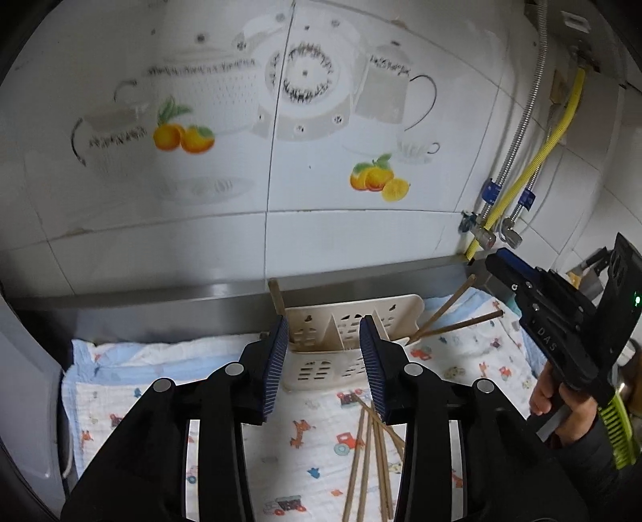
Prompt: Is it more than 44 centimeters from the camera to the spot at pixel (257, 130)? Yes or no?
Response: No.

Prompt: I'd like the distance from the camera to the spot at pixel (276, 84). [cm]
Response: Roughly 19.2 centimeters from the viewpoint.

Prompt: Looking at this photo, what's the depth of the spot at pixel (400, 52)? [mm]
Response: The camera is 197 millimeters from the spot at pixel (400, 52).

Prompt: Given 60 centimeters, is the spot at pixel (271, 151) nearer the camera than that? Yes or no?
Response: Yes.

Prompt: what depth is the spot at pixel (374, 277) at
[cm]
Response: Its depth is about 40.6 centimeters.

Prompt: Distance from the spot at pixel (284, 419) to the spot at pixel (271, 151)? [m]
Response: Looks like 0.350 meters.

